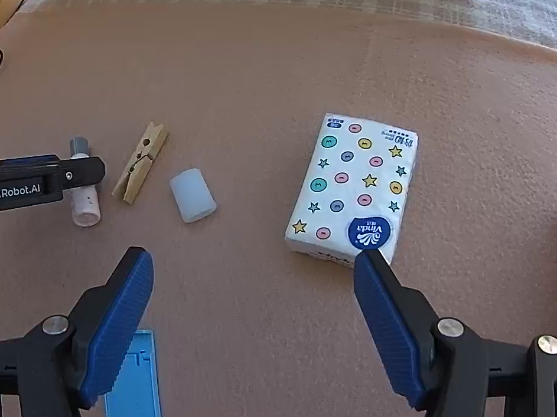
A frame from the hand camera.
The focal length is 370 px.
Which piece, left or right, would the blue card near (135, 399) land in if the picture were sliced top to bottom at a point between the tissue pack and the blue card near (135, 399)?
left
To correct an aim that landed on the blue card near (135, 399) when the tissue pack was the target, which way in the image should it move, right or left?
right
